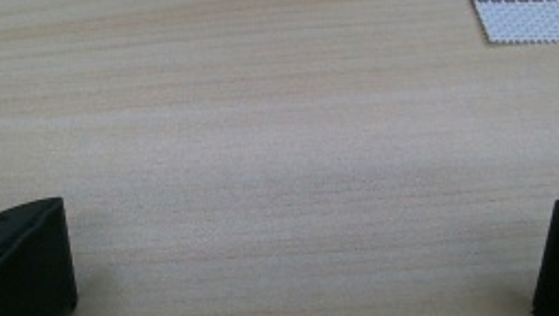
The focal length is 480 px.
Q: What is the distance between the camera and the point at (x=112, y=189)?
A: 10.7 cm
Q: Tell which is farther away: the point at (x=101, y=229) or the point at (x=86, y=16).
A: the point at (x=86, y=16)
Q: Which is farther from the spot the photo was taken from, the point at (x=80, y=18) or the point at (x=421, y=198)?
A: the point at (x=80, y=18)
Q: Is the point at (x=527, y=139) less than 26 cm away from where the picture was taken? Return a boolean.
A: true
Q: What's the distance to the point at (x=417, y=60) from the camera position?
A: 12.8 cm
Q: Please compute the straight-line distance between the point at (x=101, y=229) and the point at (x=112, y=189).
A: 1.0 cm
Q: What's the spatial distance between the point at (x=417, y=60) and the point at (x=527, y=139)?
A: 3.3 cm
